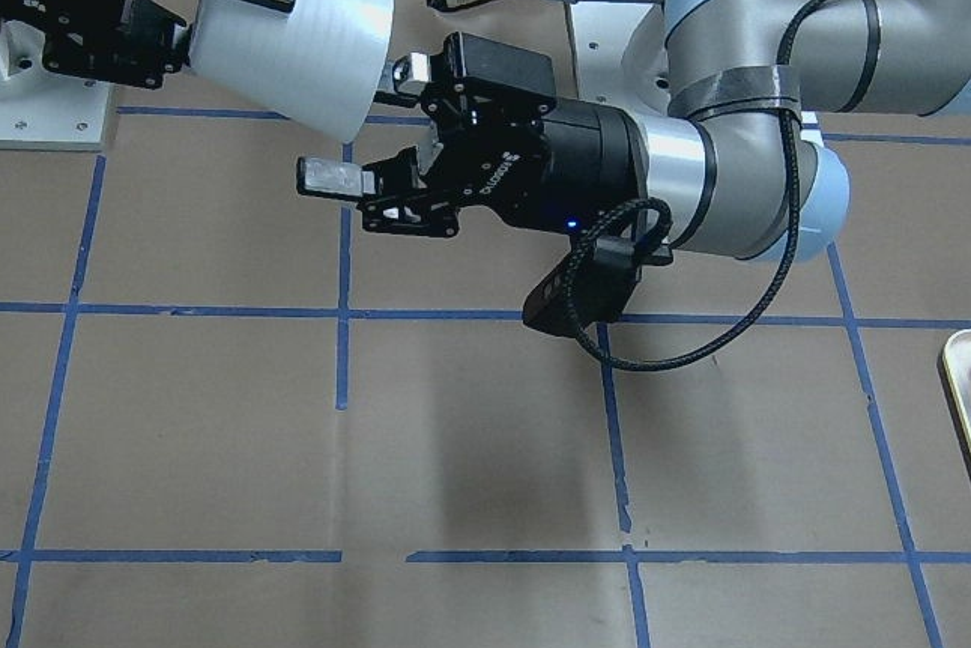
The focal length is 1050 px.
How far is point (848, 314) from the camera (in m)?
0.994
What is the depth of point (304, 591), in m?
0.835
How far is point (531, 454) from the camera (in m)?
0.905
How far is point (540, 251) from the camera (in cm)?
101.6
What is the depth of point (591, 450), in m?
0.910
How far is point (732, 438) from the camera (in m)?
0.922
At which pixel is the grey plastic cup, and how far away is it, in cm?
(320, 66), 49.2 cm
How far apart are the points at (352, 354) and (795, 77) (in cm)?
45.3
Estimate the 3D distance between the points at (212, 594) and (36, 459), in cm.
19.7
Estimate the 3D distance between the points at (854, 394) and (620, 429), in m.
0.221
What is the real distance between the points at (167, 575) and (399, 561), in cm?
18.6
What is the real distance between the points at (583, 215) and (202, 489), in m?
0.436
